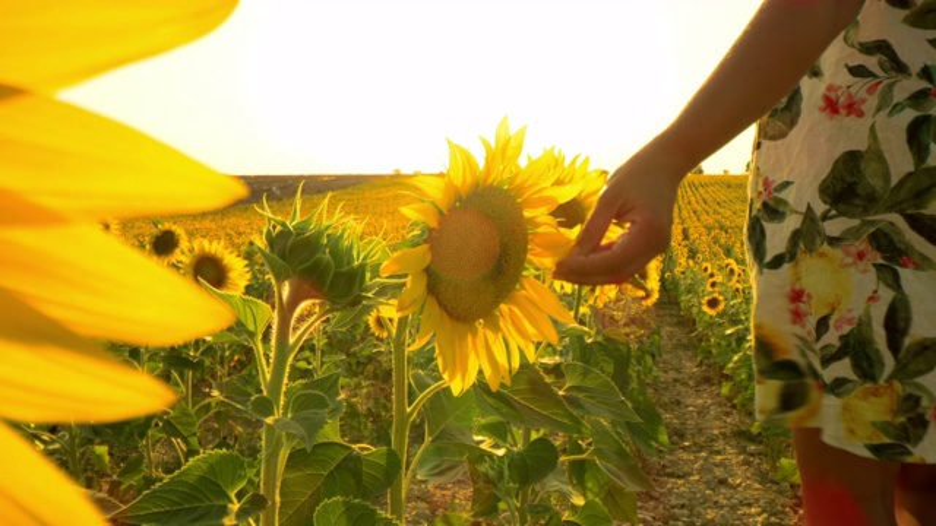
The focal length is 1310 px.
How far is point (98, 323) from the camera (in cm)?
50.9
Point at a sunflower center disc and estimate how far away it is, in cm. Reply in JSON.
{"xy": [477, 254], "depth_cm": 124.0}
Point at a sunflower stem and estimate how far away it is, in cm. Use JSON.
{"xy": [399, 418], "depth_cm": 124.6}
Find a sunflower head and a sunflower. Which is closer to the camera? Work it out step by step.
Sunflower head: at (318, 256), depth ≈ 106.2 cm
Sunflower: at (483, 262), depth ≈ 122.7 cm
Comparison: 106.2 < 122.7
Closer to the camera: sunflower head
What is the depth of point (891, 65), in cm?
126.4
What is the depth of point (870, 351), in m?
1.293
